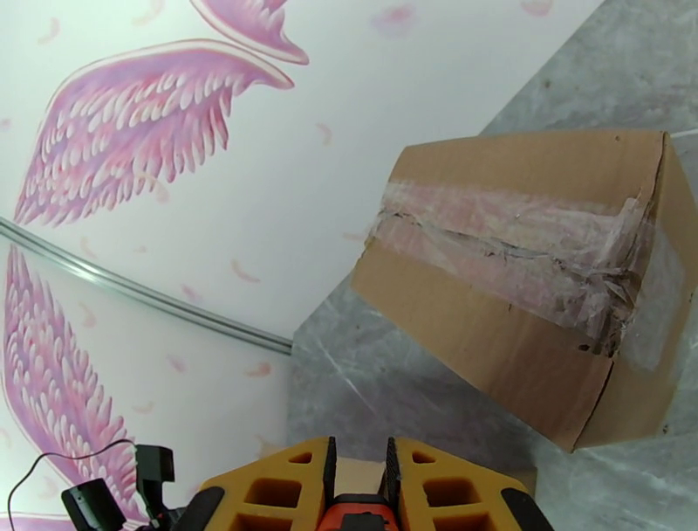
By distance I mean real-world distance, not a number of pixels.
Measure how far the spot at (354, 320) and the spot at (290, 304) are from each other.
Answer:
222 mm
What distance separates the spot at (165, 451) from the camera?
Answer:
317 mm
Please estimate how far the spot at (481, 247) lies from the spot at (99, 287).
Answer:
862 mm
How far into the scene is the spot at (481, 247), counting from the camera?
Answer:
180 mm
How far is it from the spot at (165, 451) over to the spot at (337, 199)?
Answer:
454 mm
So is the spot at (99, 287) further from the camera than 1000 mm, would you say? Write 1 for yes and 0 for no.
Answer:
0
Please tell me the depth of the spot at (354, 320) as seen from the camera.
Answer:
629 mm
